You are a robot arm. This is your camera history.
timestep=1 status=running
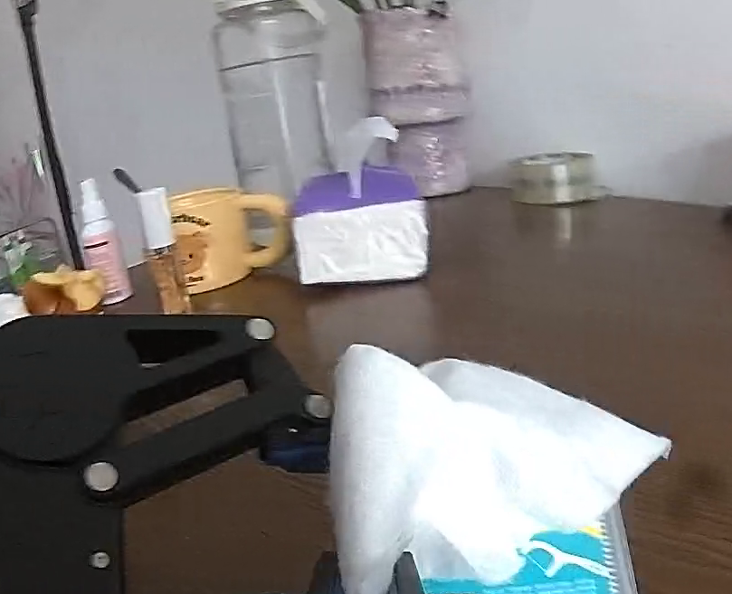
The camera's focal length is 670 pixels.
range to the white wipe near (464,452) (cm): 14
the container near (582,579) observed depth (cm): 16
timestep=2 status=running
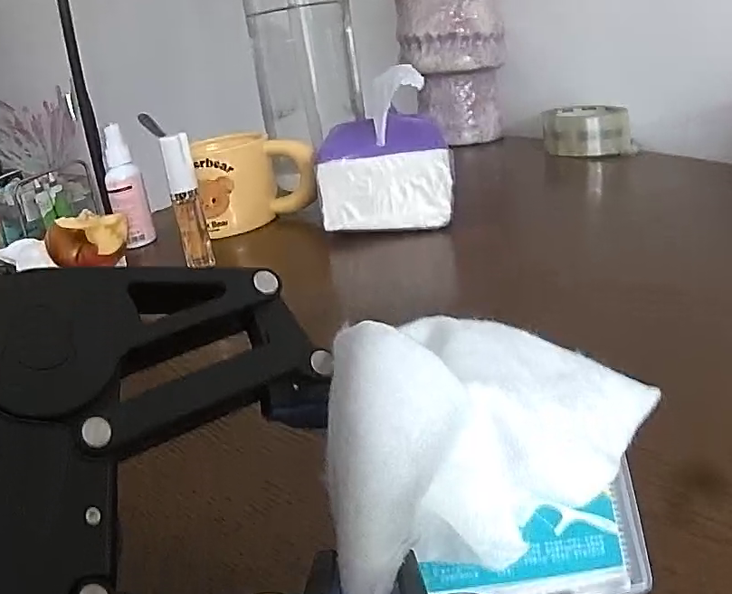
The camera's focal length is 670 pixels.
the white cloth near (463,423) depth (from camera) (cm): 14
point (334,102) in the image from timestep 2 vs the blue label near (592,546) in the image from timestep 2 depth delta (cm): 50
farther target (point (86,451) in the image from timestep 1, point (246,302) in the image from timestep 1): point (246,302) in the image from timestep 1
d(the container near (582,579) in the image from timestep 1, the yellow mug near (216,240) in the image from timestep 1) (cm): 47
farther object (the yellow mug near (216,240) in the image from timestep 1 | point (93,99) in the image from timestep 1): point (93,99) in the image from timestep 1
